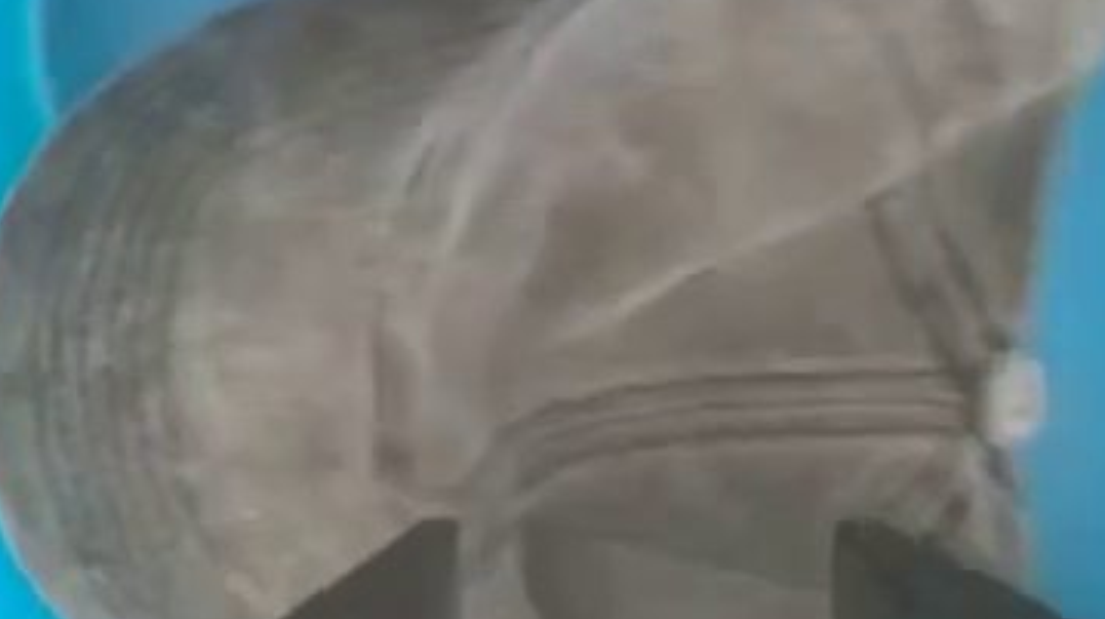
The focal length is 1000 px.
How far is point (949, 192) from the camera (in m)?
0.113
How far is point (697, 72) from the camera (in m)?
0.114
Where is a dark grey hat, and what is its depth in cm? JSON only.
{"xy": [601, 358], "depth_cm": 12.0}
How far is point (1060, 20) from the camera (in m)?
0.108
